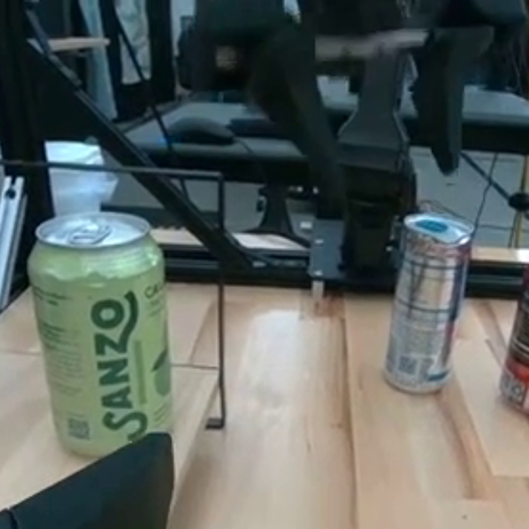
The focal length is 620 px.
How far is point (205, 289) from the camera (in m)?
0.670
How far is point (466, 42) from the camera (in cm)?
34.8
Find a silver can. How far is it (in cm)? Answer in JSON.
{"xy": [428, 302], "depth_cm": 46.7}
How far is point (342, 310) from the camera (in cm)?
63.7
